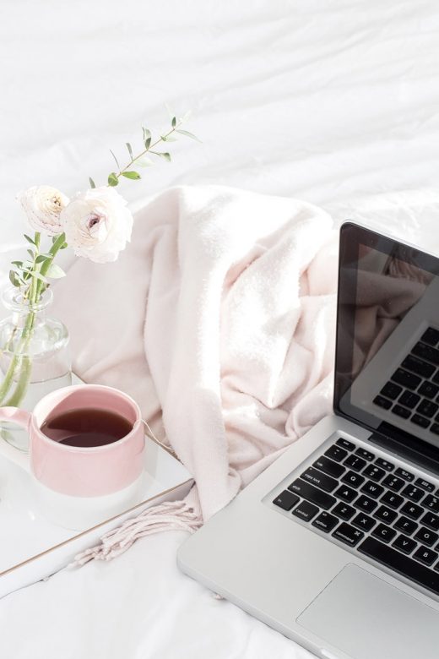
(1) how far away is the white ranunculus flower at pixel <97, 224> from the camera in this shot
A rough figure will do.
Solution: 98 centimeters
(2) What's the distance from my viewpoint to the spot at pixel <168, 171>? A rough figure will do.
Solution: 153 centimeters
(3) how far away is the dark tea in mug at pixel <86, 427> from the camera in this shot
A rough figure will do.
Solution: 108 centimeters
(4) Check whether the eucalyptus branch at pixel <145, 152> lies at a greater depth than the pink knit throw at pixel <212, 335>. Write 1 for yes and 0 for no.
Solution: 0
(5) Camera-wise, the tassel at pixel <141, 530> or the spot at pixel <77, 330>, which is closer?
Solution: the tassel at pixel <141, 530>
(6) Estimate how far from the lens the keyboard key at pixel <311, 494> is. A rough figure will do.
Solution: 110 centimeters
